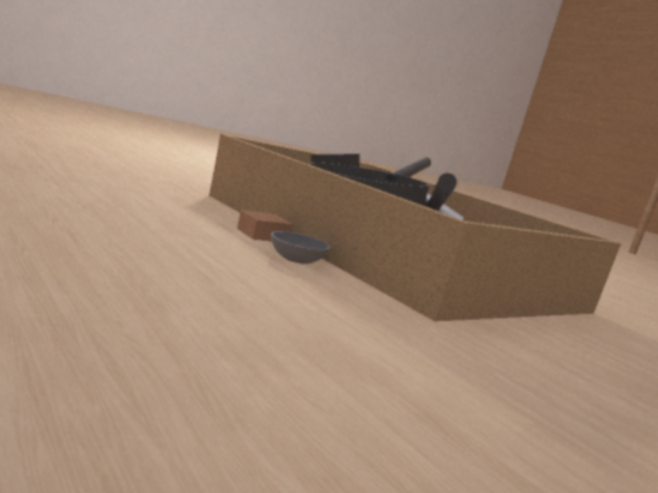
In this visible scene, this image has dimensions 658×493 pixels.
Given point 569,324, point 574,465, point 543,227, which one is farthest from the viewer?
point 543,227

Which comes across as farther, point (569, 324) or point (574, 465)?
point (569, 324)

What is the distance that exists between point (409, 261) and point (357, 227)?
10.7cm

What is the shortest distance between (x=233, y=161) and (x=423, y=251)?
48.6 centimetres

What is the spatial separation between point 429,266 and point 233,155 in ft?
1.660

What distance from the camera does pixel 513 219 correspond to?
102.1 cm

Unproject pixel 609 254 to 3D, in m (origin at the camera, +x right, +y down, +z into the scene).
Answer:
(0.434, 0.012, 0.871)

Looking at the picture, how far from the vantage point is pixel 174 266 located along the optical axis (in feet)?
2.026

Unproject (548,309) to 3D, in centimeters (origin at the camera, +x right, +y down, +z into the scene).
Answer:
(31.9, 9.1, 81.2)

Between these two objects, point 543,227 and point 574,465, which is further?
point 543,227

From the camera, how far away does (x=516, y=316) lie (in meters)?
0.763

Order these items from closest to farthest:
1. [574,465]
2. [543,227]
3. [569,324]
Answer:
1. [574,465]
2. [569,324]
3. [543,227]

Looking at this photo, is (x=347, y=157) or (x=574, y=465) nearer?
(x=574, y=465)

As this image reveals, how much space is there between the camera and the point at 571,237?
30.82 inches

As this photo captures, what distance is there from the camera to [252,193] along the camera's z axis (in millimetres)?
976

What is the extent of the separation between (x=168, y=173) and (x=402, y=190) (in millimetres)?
610

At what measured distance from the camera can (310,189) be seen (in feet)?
2.791

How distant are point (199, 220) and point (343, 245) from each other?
0.238 meters

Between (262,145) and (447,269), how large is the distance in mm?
592

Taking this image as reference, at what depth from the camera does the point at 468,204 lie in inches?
43.26

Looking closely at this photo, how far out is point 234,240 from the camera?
803 millimetres

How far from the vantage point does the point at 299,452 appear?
329 mm

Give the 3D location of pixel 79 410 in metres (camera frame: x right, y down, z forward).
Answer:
(-0.143, 0.094, 0.319)
